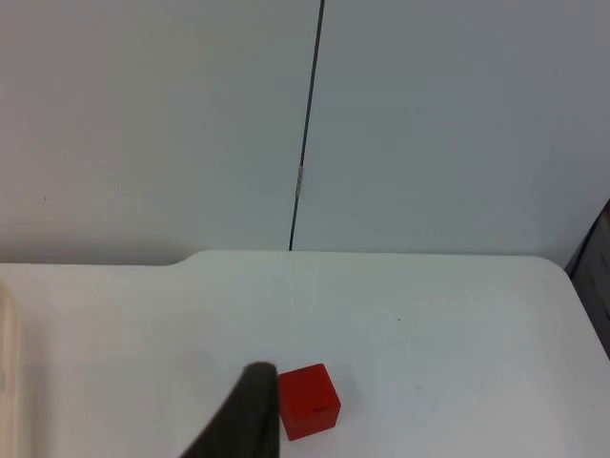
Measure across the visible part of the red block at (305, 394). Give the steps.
Actual span ~ 6.4 cm
Edges: (297, 369), (317, 431)
Span in pixels = sqrt((317 - 297)**2 + (431 - 369)**2) = 65 px
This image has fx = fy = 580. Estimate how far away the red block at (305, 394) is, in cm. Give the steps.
Distance = focal length * actual span / span in pixels = 580 * 6.4 / 65 = 57.1 cm
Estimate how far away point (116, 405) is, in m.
0.591
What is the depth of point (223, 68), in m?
0.561
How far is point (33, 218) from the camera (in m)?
0.693
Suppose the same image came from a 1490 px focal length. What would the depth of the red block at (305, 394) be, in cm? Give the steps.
Distance = focal length * actual span / span in pixels = 1490 * 6.4 / 65 = 146.7 cm
